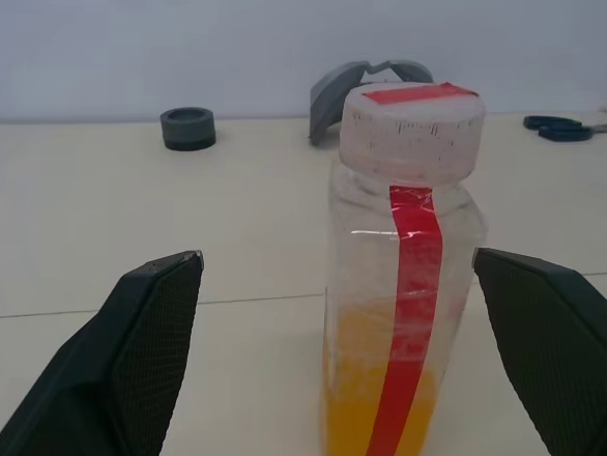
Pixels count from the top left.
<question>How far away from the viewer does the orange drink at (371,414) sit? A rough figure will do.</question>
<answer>Looks like 14 cm.</answer>
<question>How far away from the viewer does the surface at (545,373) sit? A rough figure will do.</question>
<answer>Looks like 7 cm.</answer>
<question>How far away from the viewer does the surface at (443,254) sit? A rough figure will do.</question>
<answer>Looks like 11 cm.</answer>
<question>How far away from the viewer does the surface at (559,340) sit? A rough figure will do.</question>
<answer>Looks like 7 cm.</answer>
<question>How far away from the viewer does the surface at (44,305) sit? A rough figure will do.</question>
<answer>Looks like 27 cm.</answer>
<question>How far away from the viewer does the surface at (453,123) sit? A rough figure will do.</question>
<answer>Looks like 9 cm.</answer>
